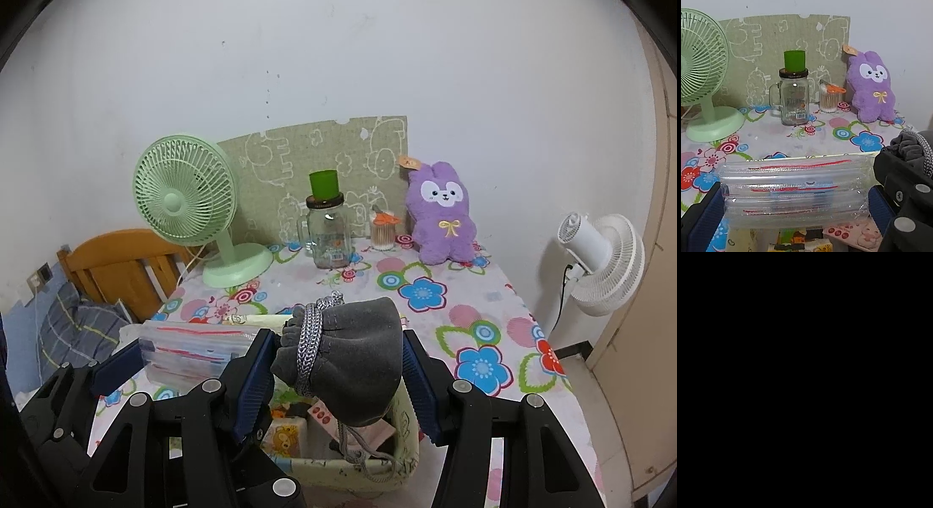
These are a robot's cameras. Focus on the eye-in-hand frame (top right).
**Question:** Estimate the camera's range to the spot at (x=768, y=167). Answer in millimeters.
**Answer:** Depth: 109 mm.

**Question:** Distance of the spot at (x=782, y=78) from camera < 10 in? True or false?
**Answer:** False.

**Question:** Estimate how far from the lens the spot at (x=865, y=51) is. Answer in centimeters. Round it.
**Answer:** Approximately 57 cm.

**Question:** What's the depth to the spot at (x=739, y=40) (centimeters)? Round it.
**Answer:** I'd say 50 cm.

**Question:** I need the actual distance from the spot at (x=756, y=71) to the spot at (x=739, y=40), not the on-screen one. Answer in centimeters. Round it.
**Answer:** Estimated: 11 cm.

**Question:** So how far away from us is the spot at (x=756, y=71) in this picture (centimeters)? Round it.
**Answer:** Estimated at 56 cm.

